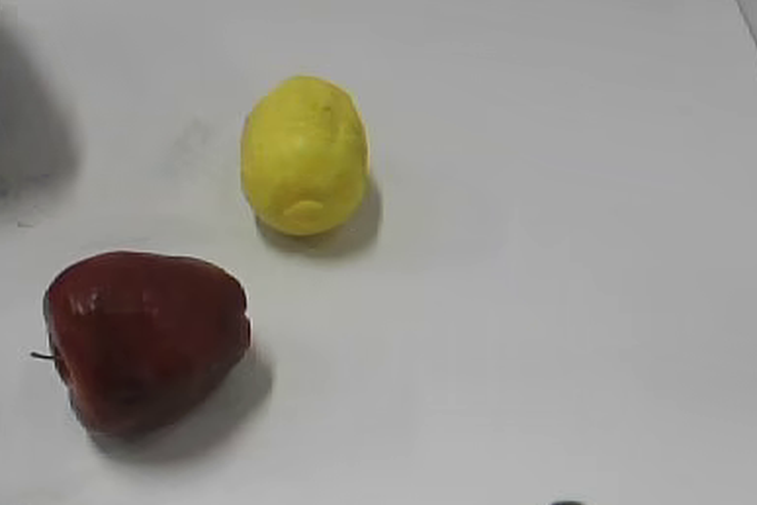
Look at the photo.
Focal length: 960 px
(1) Is the lemon more than 27 millimeters in width? Reply YES or NO.
Solution: YES.
(2) When you look at this picture and think about how far things are from the camera, which would you say is nearer, the dark red apple or the lemon?
Solution: dark red apple
